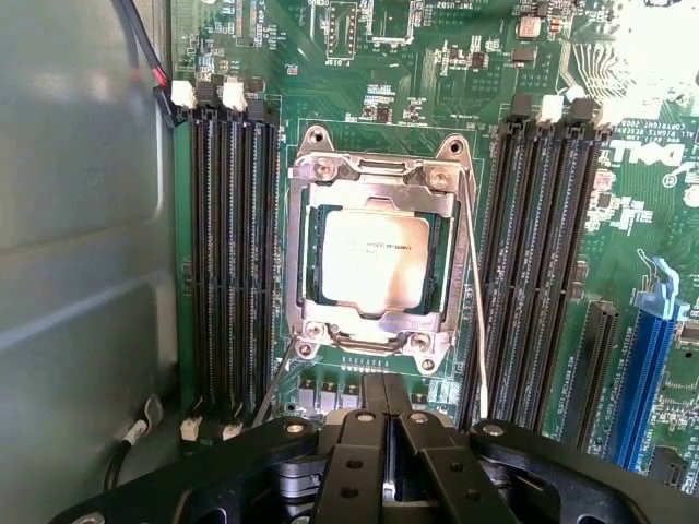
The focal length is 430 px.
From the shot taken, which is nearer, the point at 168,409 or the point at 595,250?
the point at 595,250

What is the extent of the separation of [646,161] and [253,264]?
0.17 metres

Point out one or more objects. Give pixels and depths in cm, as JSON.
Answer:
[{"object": "motherboard", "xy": [371, 64], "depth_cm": 16.9}]

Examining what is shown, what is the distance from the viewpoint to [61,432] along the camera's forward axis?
0.15 metres

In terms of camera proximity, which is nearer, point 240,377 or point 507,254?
point 507,254

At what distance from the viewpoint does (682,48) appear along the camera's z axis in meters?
0.15

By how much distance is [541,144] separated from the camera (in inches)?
6.45

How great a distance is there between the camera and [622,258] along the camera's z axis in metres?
0.17

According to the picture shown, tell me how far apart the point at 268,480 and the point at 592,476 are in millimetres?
65

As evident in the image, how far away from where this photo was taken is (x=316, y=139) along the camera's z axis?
179 mm

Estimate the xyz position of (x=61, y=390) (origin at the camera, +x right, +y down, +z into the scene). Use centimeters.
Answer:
(-9.7, 4.2, 14.4)

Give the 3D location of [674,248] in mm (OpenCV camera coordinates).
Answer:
(131, -7, 171)

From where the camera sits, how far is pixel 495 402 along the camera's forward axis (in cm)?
19.2

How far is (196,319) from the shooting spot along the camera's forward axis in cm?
20.1

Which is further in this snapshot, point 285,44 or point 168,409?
point 168,409

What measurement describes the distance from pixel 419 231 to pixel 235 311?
0.300 feet

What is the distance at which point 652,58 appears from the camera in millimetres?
156

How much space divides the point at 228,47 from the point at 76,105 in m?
0.07
